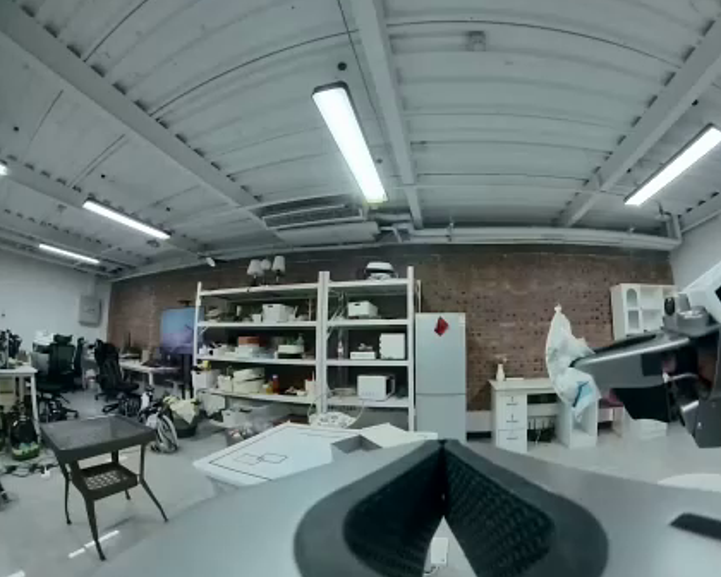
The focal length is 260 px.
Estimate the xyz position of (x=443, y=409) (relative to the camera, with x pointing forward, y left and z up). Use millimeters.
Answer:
(2293, -780, -1205)

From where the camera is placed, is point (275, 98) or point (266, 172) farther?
point (266, 172)

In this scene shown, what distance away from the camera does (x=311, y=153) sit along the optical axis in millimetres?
2372

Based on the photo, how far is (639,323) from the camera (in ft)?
6.410

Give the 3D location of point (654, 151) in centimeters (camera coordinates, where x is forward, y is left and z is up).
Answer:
(125.9, -250.1, 139.7)

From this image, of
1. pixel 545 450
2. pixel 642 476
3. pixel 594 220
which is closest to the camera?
pixel 642 476

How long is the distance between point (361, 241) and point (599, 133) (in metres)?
2.901

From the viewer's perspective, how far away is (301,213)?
307.3cm

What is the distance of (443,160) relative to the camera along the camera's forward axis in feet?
7.409

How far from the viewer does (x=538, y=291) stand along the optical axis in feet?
9.015

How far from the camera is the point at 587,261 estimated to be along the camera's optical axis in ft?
8.460

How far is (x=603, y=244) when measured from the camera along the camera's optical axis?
2.518 m

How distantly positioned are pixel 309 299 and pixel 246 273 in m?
1.341

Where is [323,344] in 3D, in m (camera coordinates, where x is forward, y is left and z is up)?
(2.817, 0.408, -0.592)

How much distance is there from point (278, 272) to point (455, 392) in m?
2.482

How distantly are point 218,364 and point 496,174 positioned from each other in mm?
4177

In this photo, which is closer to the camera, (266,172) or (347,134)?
(347,134)

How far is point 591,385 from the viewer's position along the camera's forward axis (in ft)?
0.503

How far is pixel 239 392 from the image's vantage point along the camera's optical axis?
3.002m

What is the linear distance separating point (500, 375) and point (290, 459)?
2626 millimetres

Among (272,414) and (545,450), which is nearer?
(545,450)

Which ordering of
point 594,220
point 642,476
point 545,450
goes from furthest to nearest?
1. point 594,220
2. point 545,450
3. point 642,476

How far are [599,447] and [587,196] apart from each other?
2.859m
